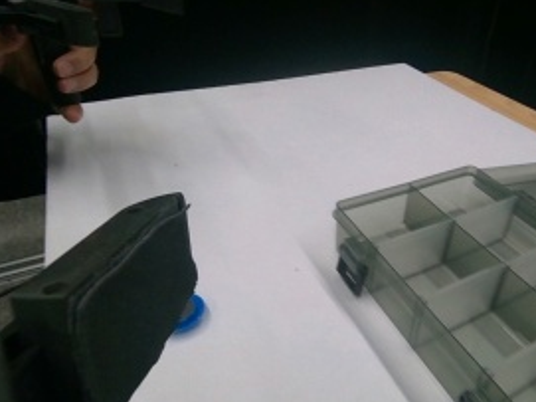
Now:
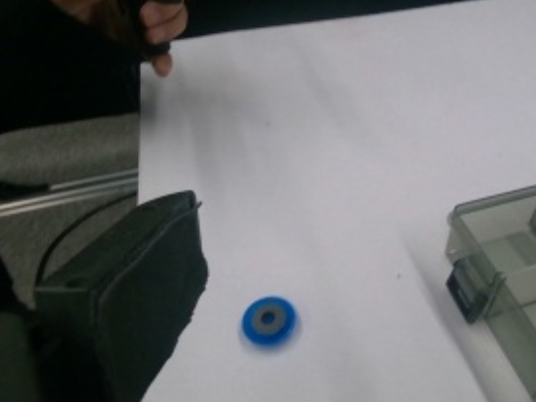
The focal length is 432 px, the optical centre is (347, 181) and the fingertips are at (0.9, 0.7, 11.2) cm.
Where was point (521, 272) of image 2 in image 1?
[389, 242]
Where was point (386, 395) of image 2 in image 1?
[289, 359]
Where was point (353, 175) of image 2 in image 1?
[254, 198]
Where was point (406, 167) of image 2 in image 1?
[301, 189]
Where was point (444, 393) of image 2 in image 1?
[338, 351]
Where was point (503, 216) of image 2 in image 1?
[380, 214]
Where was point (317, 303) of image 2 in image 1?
[225, 296]
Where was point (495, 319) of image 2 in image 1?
[379, 292]
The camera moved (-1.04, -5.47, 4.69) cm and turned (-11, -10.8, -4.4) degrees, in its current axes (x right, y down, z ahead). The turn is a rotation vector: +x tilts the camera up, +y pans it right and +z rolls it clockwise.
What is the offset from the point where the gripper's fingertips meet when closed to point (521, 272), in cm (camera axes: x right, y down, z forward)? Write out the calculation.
In image 1: (389, 242)
Lens distortion: small
With the camera's turn undone = (389, 242) rotated by (11, 10.8, 4.4) degrees = (471, 165)
Disparity in y = 165 − 272 = -107 px
Pixels from centre = 165 − 181 = -16 px
Depth = (focal length × move down − pixels from centre × move ahead) ÷ disparity = (432 × (-5.47) − (-16) × 4.69) ÷ (-107) = (-2363.04 − (-75.04)) ÷ (-107) = -2288 ÷ (-107) = 21.4 cm
Right of the camera = (x − centre x) × depth ÷ focal length = (521 − 347) × 21.4 ÷ 432 = 8.6 cm
Down from the camera = (y − centre y) × depth ÷ focal length = (272 − 181) × 21.4 ÷ 432 = 4.5 cm
From the fingertips = (right, down, depth) − fingertips = (8.6, 4.5, 21.4) − (0.9, 0.7, 11.2) = (7.7, 3.8, 10.2) cm
Between the fingers? no
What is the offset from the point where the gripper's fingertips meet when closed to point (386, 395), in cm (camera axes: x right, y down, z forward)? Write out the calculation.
In image 1: (289, 359)
Lens distortion: small
With the camera's turn undone = (289, 359) rotated by (11, 10.8, 4.4) degrees = (362, 265)
Disparity in y = 265 − 395 = -130 px
Pixels from centre = 265 − 181 = 84 px
Depth = (focal length × move down − pixels from centre × move ahead) ÷ disparity = (432 × (-5.47) − 84 × 4.69) ÷ (-130) = (-2363.04 − 393.96) ÷ (-130) = -2757 ÷ (-130) = 21.2 cm
Right of the camera = (x − centre x) × depth ÷ focal length = (386 − 347) × 21.2 ÷ 432 = 1.9 cm
Down from the camera = (y − centre y) × depth ÷ focal length = (395 − 181) × 21.2 ÷ 432 = 10.5 cm
From the fingertips = (right, down, depth) − fingertips = (1.9, 10.5, 21.2) − (0.9, 0.7, 11.2) = (1.0, 9.8, 10.0) cm
Between the fingers? no
